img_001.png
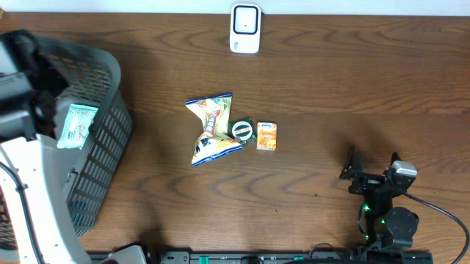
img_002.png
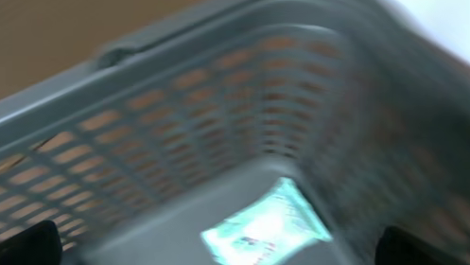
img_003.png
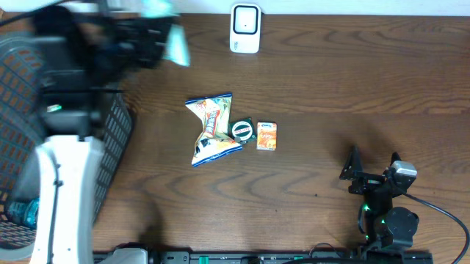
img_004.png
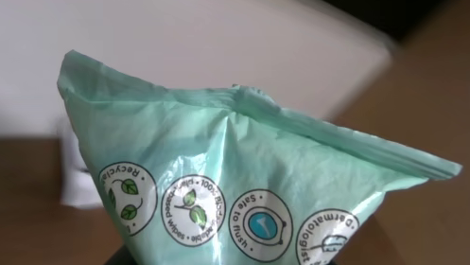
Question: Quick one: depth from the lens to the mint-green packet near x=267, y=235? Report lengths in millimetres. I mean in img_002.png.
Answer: It's roughly 367 millimetres from the lens.

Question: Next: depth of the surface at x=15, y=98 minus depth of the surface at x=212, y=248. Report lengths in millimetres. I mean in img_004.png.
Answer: By about 346 millimetres.

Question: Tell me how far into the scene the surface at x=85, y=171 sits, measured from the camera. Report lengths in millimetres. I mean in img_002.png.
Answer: Estimated at 254 millimetres.

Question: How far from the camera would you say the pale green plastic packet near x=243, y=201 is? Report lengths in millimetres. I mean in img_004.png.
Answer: 71 millimetres, roughly.

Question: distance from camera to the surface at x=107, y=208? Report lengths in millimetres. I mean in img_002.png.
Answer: Somewhere near 330 millimetres.

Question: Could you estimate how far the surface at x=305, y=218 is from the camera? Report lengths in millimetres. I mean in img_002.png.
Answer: 371 millimetres or so.

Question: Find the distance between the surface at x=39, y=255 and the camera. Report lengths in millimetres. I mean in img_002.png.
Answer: About 80 millimetres.

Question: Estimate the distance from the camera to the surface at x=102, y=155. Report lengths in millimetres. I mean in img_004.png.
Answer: Somewhere near 69 millimetres.

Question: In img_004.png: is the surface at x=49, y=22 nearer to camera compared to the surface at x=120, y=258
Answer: no

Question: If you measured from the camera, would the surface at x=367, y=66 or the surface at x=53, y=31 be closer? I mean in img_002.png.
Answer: I'd say the surface at x=367, y=66.

